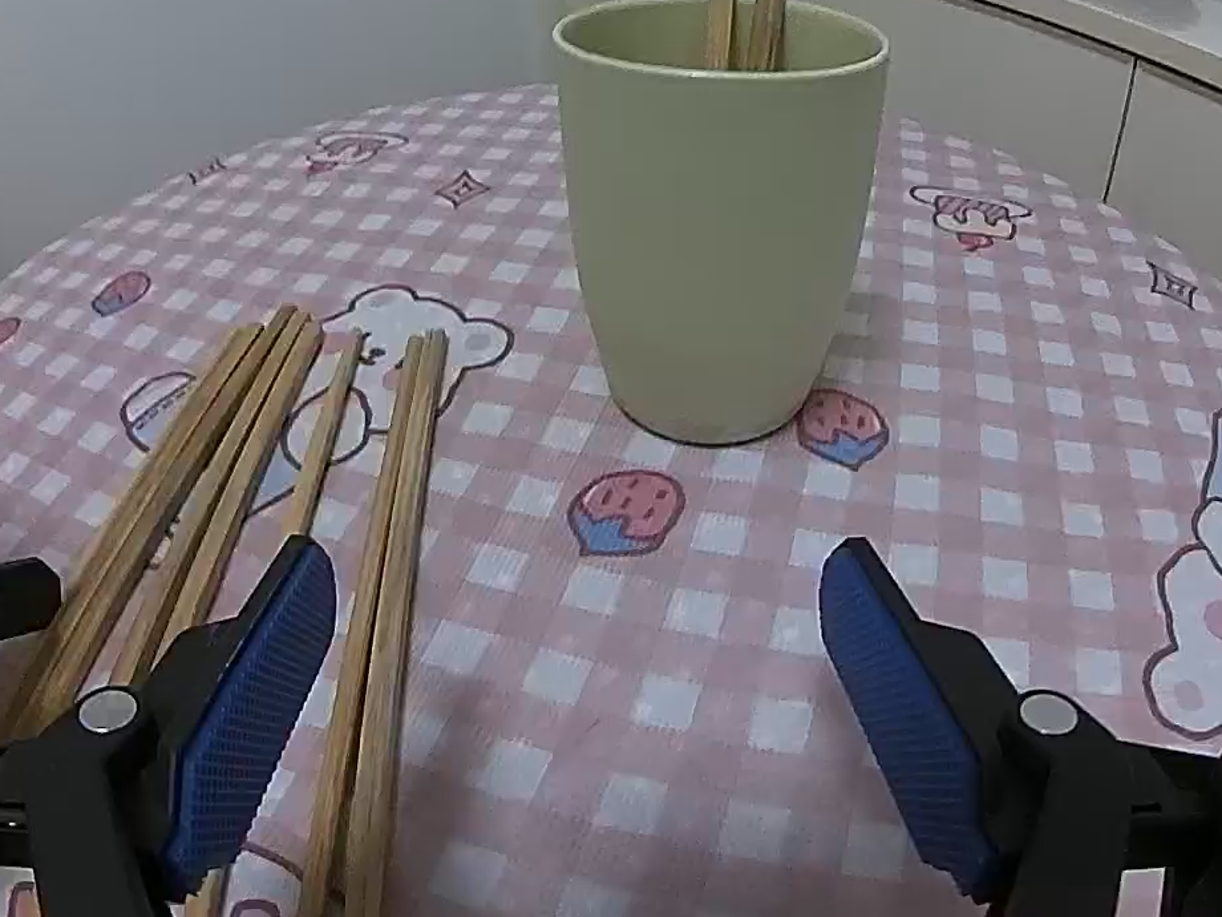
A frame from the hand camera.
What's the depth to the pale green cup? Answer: approximately 16.4 cm
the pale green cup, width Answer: approximately 6.7 cm
